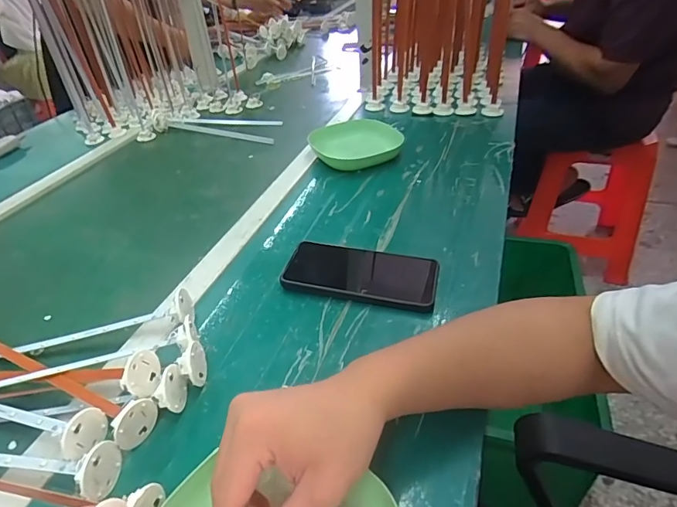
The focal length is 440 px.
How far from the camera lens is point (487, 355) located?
12.68 inches

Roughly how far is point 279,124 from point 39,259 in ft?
1.745

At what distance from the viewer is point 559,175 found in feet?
4.824

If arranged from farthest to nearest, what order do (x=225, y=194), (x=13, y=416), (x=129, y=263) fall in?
(x=225, y=194) > (x=129, y=263) > (x=13, y=416)

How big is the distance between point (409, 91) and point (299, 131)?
25.5cm

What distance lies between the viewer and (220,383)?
38.5 cm

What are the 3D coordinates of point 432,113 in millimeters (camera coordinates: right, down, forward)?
(182, -277, 880)

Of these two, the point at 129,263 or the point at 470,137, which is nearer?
the point at 129,263

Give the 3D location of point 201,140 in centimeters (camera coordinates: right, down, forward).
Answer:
(-28.0, -23.1, 87.5)

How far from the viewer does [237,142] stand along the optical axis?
2.785 feet

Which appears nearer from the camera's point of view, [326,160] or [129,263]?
[129,263]

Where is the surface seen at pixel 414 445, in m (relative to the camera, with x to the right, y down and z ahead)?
(0.059, 0.151, 0.351)

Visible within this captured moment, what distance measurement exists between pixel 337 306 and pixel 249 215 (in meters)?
0.223

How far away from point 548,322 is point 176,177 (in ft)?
2.050

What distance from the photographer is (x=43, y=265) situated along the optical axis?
1.857 feet

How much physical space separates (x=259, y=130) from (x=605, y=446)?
2.500ft

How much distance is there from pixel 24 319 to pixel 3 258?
161 millimetres

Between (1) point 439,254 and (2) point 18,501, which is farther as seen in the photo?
(1) point 439,254

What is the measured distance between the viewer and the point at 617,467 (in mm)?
485

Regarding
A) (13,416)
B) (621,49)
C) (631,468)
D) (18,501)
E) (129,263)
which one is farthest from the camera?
(621,49)

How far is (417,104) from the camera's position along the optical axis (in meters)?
0.902

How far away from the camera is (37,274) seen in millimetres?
550

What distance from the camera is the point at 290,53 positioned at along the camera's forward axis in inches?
58.05
